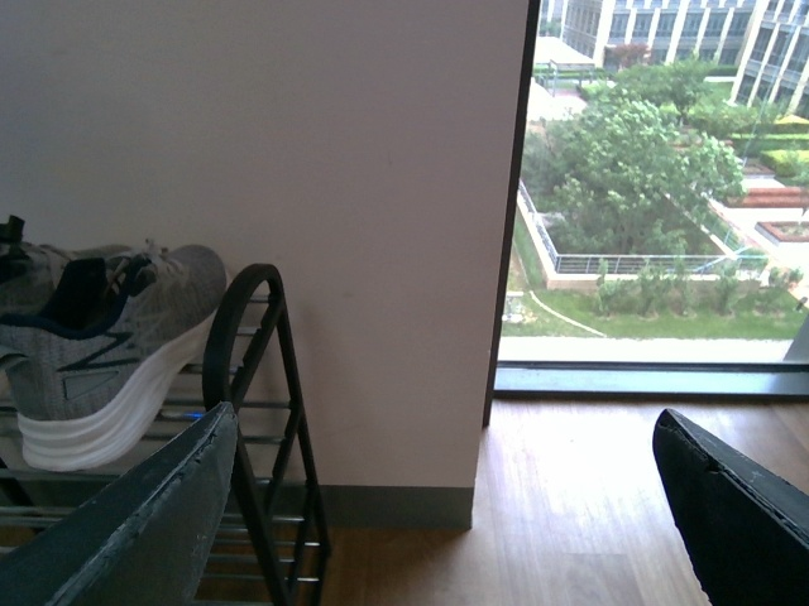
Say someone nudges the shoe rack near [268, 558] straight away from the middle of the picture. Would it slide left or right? left
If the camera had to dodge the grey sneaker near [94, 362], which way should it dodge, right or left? right
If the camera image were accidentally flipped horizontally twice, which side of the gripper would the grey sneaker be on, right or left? left
